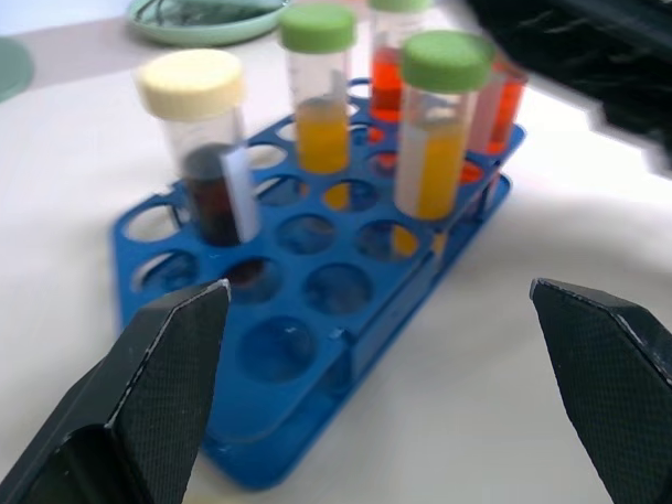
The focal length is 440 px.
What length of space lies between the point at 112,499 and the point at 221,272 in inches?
4.90

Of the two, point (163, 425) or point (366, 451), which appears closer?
point (163, 425)

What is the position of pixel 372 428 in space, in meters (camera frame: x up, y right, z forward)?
(-0.072, 0.015, 0.177)

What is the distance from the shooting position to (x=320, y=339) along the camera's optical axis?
151mm

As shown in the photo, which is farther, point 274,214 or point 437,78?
point 274,214

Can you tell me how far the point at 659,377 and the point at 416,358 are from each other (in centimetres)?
14.2

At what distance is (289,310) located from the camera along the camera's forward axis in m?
0.161

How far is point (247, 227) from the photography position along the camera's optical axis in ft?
0.617

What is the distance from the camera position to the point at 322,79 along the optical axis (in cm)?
19.9

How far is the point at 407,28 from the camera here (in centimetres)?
23.6

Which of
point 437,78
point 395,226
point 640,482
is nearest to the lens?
point 640,482

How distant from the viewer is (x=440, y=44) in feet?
0.524

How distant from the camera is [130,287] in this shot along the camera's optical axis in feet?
0.580

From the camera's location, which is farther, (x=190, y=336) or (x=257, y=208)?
(x=257, y=208)

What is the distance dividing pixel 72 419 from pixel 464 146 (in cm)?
16.9

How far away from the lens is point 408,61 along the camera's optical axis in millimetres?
158

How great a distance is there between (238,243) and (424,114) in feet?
0.305

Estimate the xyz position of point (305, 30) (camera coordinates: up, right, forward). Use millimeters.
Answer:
(93, -13, 184)

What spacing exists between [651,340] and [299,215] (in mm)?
159

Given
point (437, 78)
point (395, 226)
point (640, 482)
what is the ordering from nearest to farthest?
point (640, 482), point (437, 78), point (395, 226)

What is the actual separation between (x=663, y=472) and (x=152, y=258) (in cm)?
18.2

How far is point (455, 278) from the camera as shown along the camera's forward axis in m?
0.235

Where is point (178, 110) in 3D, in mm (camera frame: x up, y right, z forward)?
(47, -53, 147)
